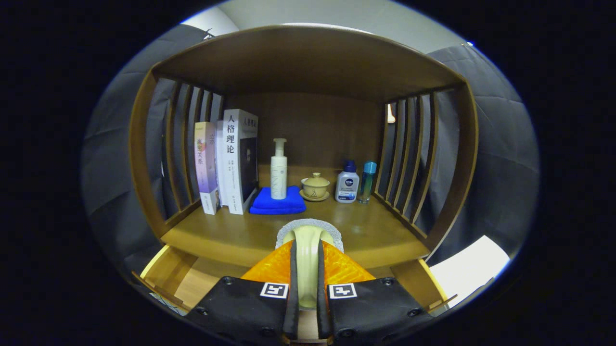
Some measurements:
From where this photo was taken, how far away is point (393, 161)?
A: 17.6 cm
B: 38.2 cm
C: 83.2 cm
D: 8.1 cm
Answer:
B: 38.2 cm
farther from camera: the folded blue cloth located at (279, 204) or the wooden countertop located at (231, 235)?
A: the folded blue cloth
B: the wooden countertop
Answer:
A: the folded blue cloth
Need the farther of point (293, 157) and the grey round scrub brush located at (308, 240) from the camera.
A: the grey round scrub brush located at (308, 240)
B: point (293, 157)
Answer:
B: point (293, 157)
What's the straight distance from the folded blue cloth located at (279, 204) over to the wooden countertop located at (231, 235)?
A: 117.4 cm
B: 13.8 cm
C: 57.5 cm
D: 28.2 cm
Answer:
B: 13.8 cm
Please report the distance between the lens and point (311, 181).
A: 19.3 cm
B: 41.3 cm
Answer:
B: 41.3 cm
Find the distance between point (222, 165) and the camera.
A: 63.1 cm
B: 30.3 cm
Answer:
B: 30.3 cm
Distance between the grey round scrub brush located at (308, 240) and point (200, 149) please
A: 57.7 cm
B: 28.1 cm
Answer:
B: 28.1 cm
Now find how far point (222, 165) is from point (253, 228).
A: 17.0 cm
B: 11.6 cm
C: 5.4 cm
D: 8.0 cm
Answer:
A: 17.0 cm
